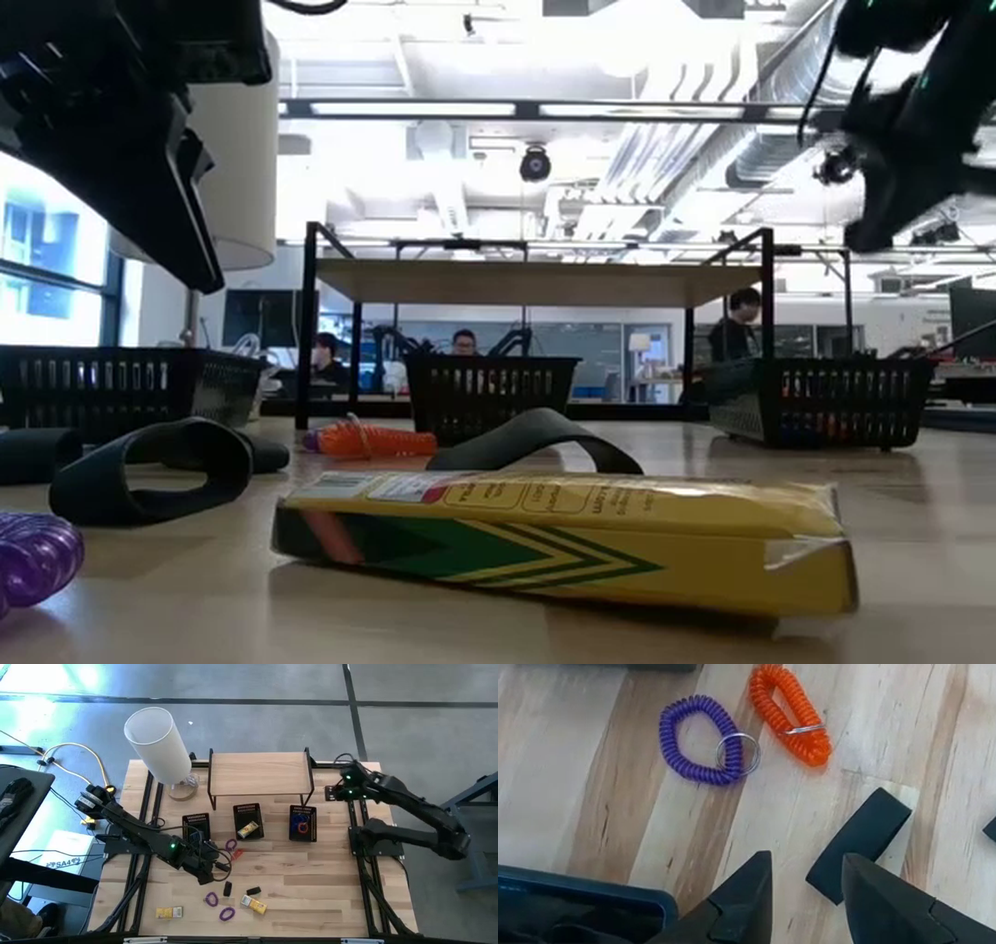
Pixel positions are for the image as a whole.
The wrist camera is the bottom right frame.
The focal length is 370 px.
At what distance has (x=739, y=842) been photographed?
19.1 cm

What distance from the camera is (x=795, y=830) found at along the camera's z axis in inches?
7.39

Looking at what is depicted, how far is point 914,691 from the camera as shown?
19.2 centimetres

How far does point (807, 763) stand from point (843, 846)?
4.5cm

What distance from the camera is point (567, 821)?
8.23 inches

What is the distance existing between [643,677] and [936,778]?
0.562 feet

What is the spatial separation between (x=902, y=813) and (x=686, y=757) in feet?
0.379

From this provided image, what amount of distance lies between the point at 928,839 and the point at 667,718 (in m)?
0.149

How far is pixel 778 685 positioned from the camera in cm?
19.7

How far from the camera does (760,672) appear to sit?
20.0 centimetres

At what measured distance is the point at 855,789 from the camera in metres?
0.187

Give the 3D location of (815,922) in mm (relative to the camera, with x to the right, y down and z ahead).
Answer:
(33, 58, 177)

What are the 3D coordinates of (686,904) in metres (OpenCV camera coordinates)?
(-0.031, 0.051, 0.189)

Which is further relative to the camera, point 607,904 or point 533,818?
point 533,818

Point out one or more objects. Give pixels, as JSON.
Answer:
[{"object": "orange coil band", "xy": [789, 702]}, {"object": "purple coil band", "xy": [702, 739]}]

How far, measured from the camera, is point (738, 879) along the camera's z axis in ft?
0.279

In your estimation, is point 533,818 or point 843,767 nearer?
point 843,767

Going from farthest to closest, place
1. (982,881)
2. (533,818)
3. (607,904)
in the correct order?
1. (533,818)
2. (607,904)
3. (982,881)
